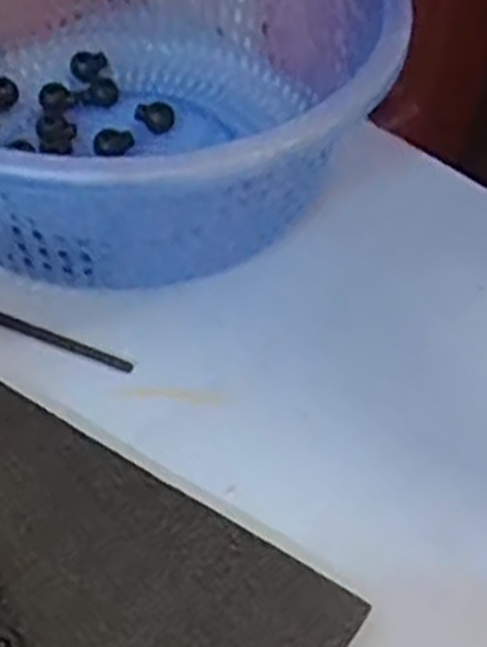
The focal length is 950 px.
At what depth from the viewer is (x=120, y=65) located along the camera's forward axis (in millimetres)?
622

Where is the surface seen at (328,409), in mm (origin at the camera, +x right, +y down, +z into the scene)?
(39, 40, 438)

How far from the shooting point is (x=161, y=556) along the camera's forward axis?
0.362 metres

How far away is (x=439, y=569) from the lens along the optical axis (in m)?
0.387

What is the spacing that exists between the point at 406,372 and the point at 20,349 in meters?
0.184

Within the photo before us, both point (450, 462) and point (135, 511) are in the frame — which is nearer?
point (135, 511)

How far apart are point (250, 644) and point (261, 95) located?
0.362m

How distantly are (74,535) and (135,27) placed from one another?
369 mm

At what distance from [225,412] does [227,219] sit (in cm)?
8.7

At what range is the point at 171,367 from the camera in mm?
441

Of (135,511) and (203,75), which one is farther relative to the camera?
(203,75)

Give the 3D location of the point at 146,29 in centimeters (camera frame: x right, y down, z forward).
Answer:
(-6.2, -18.6, 61.9)

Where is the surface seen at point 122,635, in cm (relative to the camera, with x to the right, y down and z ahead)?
(-4.4, 11.4, 33.8)

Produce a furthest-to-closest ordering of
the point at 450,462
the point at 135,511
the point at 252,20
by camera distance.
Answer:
the point at 252,20 → the point at 450,462 → the point at 135,511

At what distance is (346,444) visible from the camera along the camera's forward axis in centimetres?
42.4

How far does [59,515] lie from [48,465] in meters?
0.026

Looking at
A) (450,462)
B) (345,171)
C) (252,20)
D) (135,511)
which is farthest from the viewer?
(252,20)

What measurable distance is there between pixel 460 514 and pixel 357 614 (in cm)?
7.9

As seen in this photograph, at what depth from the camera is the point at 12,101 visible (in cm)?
57.8

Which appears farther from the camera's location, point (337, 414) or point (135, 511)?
point (337, 414)

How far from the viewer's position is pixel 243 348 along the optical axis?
0.452m

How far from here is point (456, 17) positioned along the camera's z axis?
69.09 inches

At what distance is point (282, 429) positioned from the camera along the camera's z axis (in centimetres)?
42.7
